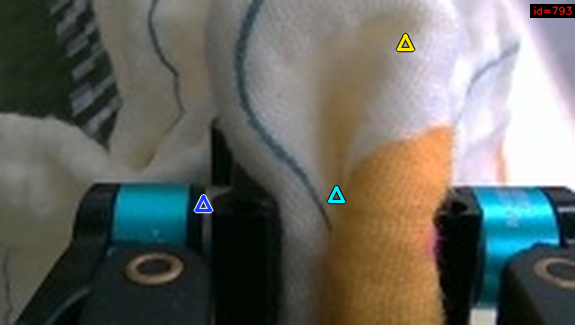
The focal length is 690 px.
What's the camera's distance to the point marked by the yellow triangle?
8.1 cm
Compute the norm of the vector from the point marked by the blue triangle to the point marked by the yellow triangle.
3.2 cm
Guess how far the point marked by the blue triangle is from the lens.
8.7 cm
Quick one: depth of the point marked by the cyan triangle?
8.4 cm
